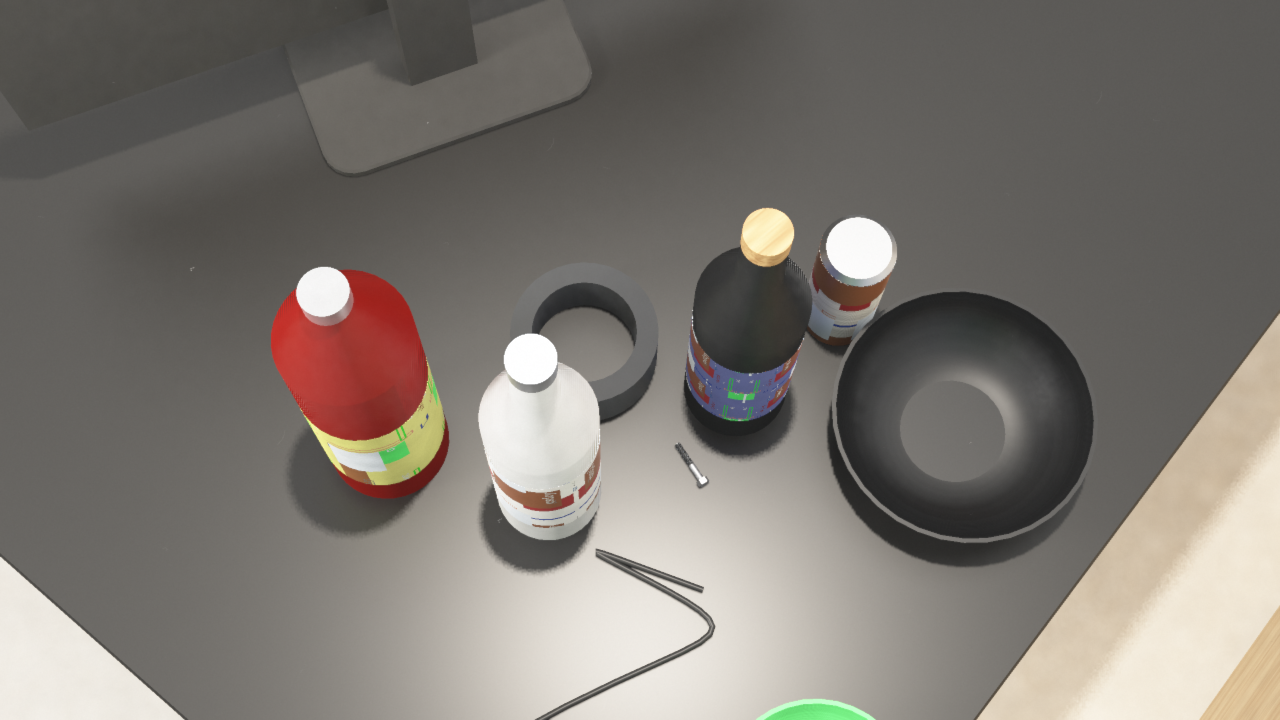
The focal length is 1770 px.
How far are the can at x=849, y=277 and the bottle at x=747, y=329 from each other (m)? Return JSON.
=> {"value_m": 0.12}
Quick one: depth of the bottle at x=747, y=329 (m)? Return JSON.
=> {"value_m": 1.11}
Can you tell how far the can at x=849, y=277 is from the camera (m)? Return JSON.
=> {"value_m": 1.20}
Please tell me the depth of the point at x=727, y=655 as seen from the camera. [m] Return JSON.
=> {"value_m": 1.25}
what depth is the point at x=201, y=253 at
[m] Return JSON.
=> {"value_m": 1.34}
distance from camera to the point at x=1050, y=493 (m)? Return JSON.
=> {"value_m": 1.26}
